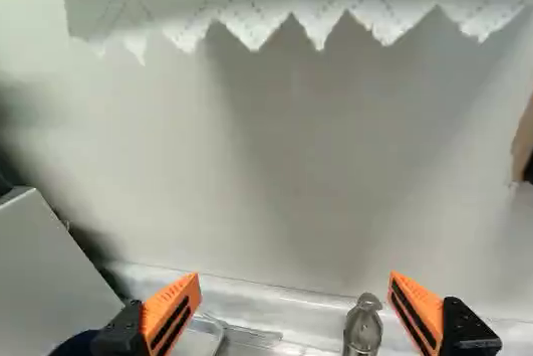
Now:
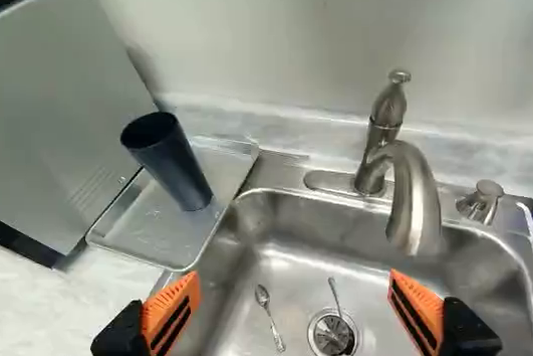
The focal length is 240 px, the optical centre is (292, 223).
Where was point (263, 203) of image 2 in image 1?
out of view
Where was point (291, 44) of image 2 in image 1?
[254, 239]
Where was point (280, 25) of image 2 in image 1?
[242, 225]
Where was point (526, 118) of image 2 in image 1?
[516, 307]
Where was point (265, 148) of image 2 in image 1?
[232, 323]
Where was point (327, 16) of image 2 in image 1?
[288, 222]
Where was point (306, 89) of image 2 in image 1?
[274, 272]
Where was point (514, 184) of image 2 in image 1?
out of view
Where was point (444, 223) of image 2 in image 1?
out of view
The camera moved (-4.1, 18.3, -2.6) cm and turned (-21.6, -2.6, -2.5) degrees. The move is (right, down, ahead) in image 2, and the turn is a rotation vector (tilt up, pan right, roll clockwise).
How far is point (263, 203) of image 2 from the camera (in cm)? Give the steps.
In image 1: out of view, so can't triangulate
Depth ≈ 52.9 cm
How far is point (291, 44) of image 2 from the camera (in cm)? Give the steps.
In image 1: (254, 239)
Lens distortion: small
With the camera's turn undone = (254, 239) rotated by (21.6, 2.6, 2.5) degrees = (265, 145)
Shift in y = 145 − 44 = 101 px
Pixels from centre = 145 − 223 = -78 px
Depth = (focal length × move down − pixels from centre × move ahead) / shift = (240 × 18.3 − (-78) × (-2.6)) / 101 = (4392 − 202.8) / 101 = 4189.2 / 101 = 41.5 cm
